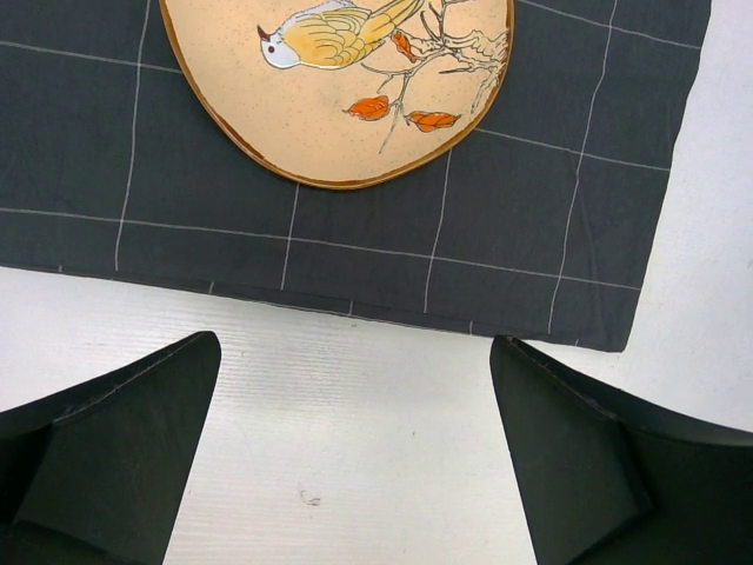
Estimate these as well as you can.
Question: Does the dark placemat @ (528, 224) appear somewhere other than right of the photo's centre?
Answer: no

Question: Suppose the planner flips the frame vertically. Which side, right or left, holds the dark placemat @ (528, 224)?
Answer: right

